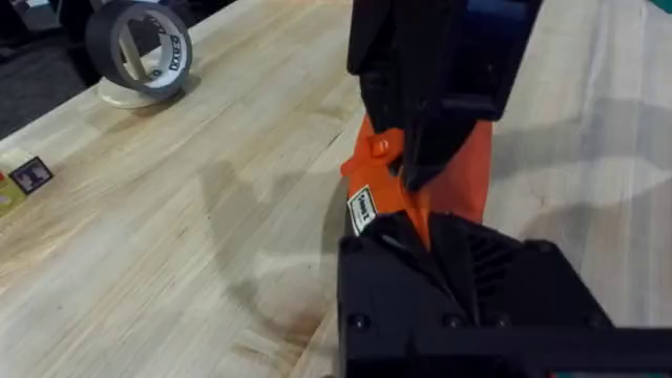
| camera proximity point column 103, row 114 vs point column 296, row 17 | Point column 103, row 114 |
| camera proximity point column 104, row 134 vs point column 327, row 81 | Point column 104, row 134 |
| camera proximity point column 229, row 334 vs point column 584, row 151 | Point column 229, row 334 |
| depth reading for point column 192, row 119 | 43.4 centimetres |
